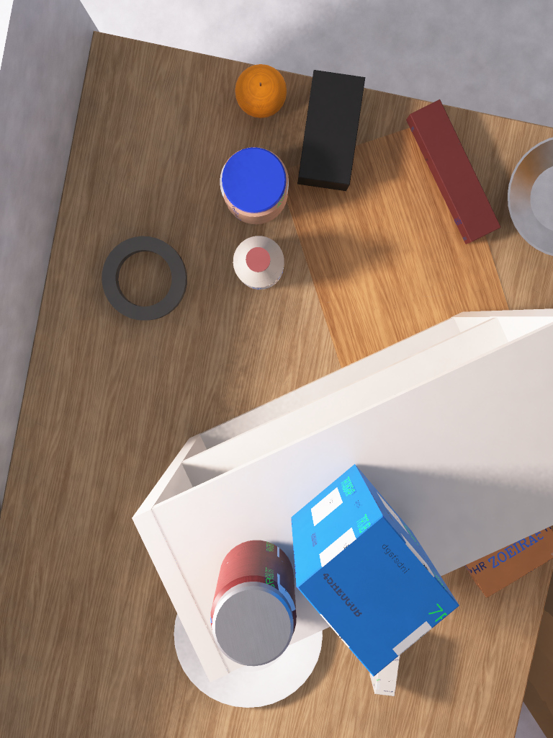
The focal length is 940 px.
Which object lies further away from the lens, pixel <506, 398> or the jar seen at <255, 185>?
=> The jar seen at <255, 185> is further away.
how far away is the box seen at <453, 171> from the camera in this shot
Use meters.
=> Maybe 1.24 meters.
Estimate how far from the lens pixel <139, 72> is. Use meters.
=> Roughly 1.27 meters from the viewpoint.
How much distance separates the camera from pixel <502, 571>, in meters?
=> Maybe 1.24 meters.
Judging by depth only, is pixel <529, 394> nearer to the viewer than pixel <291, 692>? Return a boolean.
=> True
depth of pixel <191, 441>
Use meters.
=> 1.23 meters from the camera.
